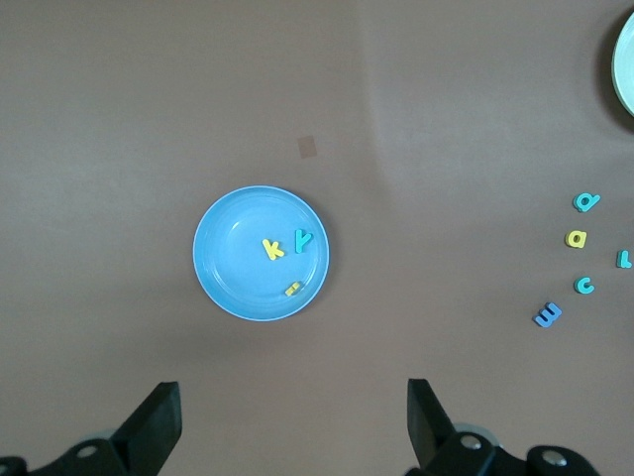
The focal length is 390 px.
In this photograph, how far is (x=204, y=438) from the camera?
61.1 cm

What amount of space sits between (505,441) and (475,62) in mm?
576

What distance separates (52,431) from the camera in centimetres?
61.6

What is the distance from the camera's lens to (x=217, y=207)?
55.3cm

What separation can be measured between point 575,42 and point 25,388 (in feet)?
3.21

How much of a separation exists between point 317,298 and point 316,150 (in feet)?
0.73

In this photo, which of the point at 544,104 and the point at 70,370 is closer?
the point at 544,104

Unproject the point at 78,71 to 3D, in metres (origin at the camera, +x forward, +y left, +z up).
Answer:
(0.557, 0.353, 0.249)

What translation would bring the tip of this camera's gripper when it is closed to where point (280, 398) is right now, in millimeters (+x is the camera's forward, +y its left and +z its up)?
(436, 51, -182)

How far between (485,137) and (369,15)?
0.24 meters

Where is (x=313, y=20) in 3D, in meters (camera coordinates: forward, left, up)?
(0.541, 0.009, 0.315)

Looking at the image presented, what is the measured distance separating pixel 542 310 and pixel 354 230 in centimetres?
30.8

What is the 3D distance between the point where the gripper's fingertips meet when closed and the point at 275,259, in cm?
41.2

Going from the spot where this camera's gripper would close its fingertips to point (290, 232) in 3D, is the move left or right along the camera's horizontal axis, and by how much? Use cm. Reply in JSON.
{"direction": "left", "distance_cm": 3.3}

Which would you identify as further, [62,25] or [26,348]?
[26,348]

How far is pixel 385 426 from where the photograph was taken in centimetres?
60.1

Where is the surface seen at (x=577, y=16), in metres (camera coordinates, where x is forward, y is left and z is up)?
(0.531, -0.358, 0.315)

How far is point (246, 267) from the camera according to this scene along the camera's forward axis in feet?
1.89

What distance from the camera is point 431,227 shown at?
1.866 ft

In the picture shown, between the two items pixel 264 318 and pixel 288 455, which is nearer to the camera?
pixel 264 318

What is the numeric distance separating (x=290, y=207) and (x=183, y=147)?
0.18 metres

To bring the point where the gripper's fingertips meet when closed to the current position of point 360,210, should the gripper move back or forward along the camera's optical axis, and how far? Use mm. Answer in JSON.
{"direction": "forward", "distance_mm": 404}

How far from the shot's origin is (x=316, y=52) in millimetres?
546

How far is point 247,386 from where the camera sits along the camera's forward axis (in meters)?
0.60

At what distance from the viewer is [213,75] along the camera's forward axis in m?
0.55
